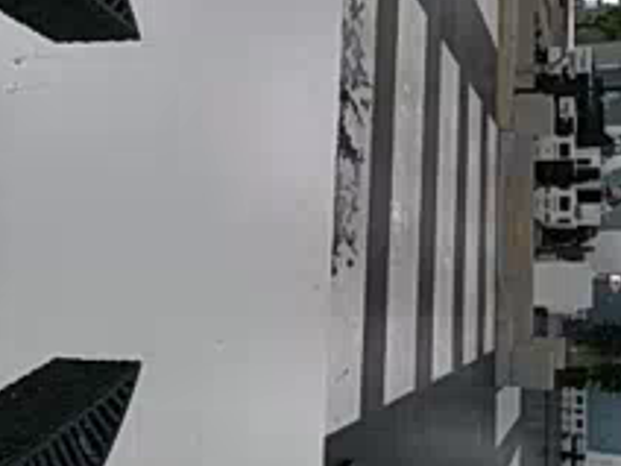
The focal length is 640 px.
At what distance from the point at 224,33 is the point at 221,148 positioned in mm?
86

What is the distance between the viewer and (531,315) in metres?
7.439

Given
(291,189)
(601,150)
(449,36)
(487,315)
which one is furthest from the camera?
(601,150)

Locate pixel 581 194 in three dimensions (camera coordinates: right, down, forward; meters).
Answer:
(4.065, -0.571, 9.206)

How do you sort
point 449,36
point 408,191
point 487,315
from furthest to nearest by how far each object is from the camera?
point 487,315, point 449,36, point 408,191

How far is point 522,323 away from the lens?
7105 mm

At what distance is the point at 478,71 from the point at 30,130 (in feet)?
17.907

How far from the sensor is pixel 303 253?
1.933ft

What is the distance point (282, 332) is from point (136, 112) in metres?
0.245

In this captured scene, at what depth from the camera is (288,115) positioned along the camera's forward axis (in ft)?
1.845

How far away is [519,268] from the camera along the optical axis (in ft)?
23.237

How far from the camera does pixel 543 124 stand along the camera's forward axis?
6.557 metres

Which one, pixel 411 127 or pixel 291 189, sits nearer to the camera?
pixel 291 189

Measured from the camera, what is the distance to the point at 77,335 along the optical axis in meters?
0.358

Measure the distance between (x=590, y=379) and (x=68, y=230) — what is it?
14406 millimetres

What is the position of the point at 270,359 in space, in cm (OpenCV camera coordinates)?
(-3.2, 10.4, 54.2)

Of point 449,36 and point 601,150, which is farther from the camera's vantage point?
point 601,150

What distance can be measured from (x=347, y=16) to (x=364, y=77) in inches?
12.21

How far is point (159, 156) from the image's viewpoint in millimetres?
412

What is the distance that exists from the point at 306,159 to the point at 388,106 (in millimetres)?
2651

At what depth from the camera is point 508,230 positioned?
6.775 meters

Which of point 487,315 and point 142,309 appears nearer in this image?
point 142,309

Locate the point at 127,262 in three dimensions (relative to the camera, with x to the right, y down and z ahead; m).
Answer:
(-0.107, 0.017, 0.389)
